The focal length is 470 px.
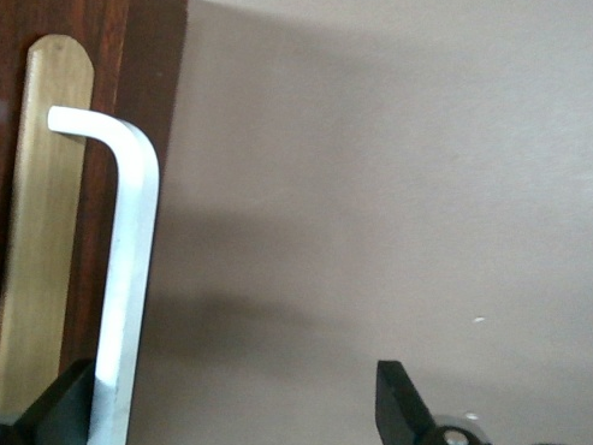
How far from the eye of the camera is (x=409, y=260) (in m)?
0.269

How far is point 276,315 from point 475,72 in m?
0.178

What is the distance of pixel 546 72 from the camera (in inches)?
9.94

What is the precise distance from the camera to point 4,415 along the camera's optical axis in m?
0.130

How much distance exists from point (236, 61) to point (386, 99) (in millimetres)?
92

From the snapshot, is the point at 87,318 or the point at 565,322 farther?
the point at 565,322

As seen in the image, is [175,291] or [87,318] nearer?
[87,318]

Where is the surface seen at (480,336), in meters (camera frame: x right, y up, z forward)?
(0.102, -0.063, 0.266)

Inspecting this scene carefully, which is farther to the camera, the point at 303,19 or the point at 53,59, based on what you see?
the point at 303,19

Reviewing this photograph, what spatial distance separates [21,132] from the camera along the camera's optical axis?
12.7cm

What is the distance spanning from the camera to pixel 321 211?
0.274m

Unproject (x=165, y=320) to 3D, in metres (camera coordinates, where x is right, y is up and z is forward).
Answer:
(-0.083, -0.062, 0.293)

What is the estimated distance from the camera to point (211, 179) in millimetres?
283

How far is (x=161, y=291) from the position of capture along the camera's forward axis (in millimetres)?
292

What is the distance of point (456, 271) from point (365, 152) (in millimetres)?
84

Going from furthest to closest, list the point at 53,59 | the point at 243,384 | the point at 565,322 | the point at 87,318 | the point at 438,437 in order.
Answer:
the point at 243,384, the point at 565,322, the point at 87,318, the point at 53,59, the point at 438,437

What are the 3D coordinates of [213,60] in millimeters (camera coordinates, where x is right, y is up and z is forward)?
(-51, 98, 278)

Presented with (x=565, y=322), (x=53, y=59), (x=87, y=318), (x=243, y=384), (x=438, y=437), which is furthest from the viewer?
(x=243, y=384)

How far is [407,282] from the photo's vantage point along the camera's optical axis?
270mm

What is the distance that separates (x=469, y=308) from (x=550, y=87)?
12.7 cm

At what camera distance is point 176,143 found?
0.284 meters

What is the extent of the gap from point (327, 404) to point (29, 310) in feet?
0.637

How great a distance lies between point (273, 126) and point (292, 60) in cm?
4.0
